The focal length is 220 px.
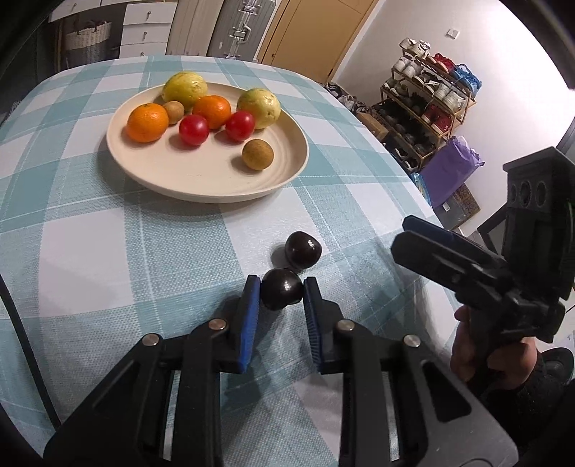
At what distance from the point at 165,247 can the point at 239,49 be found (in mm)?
1644

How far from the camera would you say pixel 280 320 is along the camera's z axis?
0.441 feet

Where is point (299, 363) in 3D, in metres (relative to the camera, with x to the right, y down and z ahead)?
(0.011, 0.089, 0.121)

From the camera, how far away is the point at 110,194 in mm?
133

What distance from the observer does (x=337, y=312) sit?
0.299 feet

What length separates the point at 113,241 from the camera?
0.116 metres

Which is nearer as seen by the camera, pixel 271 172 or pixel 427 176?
pixel 271 172

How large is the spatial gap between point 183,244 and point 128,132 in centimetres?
11.9

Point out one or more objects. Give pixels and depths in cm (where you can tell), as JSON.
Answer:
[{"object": "cream plate", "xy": [201, 187]}, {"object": "shoe rack", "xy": [427, 104], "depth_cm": 119.3}]

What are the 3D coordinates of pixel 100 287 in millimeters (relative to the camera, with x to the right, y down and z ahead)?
(-112, 39, 98)

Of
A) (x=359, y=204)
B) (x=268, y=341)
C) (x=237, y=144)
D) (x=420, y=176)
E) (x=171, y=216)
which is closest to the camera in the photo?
(x=268, y=341)

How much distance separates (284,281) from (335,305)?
34 mm

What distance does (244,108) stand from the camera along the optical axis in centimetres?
20.9

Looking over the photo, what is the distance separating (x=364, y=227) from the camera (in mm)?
220

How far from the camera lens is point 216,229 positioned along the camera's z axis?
15.5 centimetres

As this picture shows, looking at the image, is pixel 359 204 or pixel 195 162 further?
pixel 359 204

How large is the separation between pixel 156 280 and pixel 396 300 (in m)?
0.200

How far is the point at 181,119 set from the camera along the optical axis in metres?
0.203
